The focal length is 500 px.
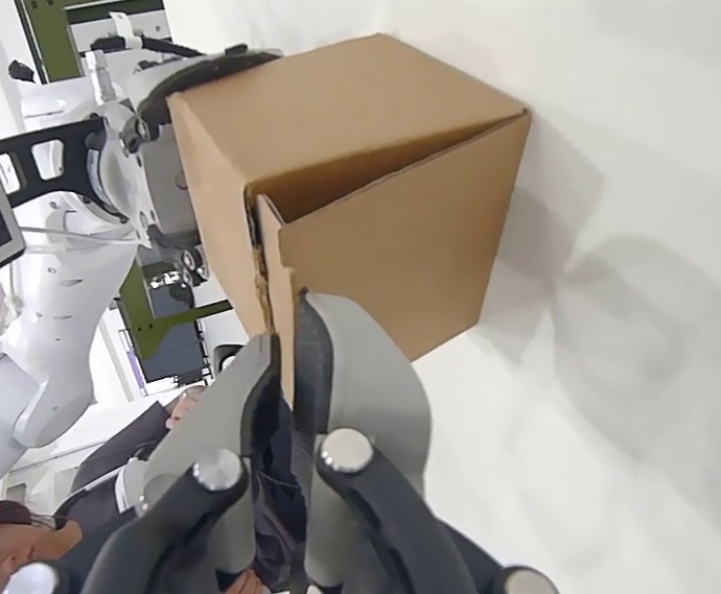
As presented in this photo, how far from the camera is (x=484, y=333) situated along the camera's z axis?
0.187 metres

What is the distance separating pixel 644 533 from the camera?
5.55 inches

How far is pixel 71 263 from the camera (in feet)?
1.191

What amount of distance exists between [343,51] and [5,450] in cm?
55.9

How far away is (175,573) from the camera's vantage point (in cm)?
6.8

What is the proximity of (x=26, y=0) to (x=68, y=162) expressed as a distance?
2.211 feet

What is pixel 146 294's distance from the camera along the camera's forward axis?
978 millimetres

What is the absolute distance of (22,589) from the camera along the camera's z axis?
62mm

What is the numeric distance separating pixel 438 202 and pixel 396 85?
41mm

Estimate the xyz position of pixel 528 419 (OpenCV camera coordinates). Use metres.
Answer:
(0.057, 0.043, 0.178)

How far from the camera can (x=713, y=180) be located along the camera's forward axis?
0.326 feet

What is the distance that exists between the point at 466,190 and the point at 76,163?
0.228 metres

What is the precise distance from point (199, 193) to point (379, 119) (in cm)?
6.9

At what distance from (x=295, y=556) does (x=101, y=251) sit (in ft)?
2.135

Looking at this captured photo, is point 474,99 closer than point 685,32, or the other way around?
point 685,32

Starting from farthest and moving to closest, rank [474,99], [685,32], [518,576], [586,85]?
[474,99]
[586,85]
[685,32]
[518,576]

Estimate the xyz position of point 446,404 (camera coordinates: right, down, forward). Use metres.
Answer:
(0.038, 0.050, 0.235)

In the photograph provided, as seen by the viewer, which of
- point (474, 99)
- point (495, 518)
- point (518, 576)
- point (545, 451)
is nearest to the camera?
point (518, 576)

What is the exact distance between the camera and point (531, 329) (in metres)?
0.163

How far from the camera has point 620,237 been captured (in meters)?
0.122

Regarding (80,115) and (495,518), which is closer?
(495,518)

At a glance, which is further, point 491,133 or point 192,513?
point 491,133

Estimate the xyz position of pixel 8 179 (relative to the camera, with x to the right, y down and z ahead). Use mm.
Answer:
(-189, -64, 245)
